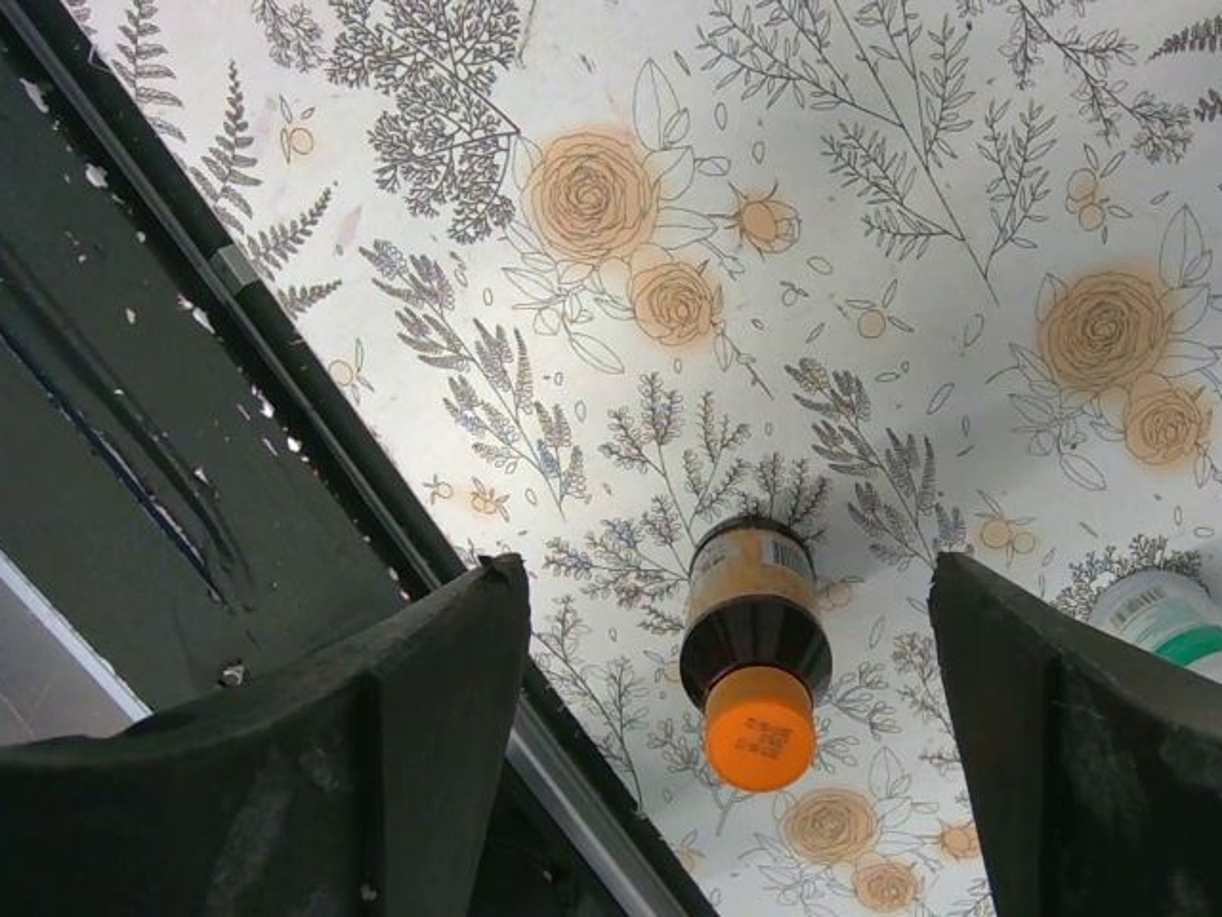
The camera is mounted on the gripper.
1. I'd like to know the distance between the orange cap at x=757, y=707 and the white bottle at x=1156, y=610. (in mm) A rough figure will do.
They're about 155 millimetres apart.
2. What depth does the camera see the small brown bottle at x=757, y=650 at, in mm? A rough figure will do.
The depth is 223 millimetres.
3. From this photo, how wide is the orange cap at x=757, y=707, in mm? A rough figure will do.
Best guess: 27 millimetres.
4. Find the depth of the white bottle at x=1156, y=610. (in mm) A rough figure will do.
Its depth is about 278 millimetres.
5. What distance separates the green label at x=1205, y=640 from the camera, in mm? A rough figure will do.
Its depth is about 254 millimetres.
